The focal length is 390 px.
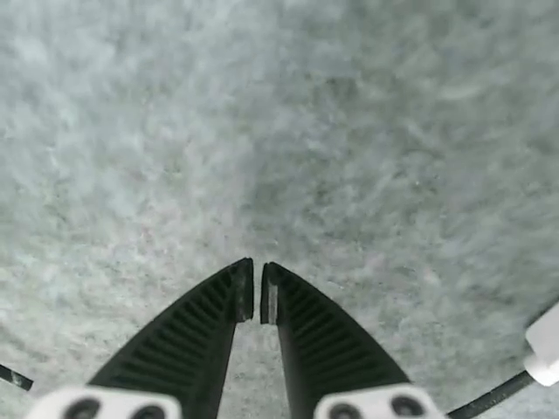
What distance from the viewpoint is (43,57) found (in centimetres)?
10.0

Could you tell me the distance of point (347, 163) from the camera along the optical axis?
11.0cm

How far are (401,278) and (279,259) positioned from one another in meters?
0.04

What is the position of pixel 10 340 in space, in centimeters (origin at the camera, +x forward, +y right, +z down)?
(15.3, -10.9, 5.1)

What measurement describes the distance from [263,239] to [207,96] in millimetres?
46

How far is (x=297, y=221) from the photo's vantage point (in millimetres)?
120

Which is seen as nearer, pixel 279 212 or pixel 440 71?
pixel 440 71

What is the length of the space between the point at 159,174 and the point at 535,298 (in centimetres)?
12.7

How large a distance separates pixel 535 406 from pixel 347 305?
9.6cm

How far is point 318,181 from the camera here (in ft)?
0.37

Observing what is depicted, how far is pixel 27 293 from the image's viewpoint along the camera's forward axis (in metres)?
0.14

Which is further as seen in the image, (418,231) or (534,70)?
(418,231)

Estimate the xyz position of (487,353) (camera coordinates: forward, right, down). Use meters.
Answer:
(0.145, 0.073, 0.053)

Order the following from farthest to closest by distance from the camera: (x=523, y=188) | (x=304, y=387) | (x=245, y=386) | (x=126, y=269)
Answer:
(x=245, y=386), (x=126, y=269), (x=523, y=188), (x=304, y=387)

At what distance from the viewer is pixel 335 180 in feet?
0.37

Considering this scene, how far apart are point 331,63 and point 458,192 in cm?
5.2

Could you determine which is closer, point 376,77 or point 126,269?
point 376,77

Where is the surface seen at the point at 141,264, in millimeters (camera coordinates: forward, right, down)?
(132, -49, 18)

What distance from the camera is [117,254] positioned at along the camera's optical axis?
0.13m

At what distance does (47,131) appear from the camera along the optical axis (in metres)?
0.11

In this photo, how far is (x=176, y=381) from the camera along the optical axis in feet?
0.26

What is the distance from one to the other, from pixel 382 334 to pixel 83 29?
0.13 meters

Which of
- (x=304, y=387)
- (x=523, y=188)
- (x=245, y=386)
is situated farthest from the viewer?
(x=245, y=386)
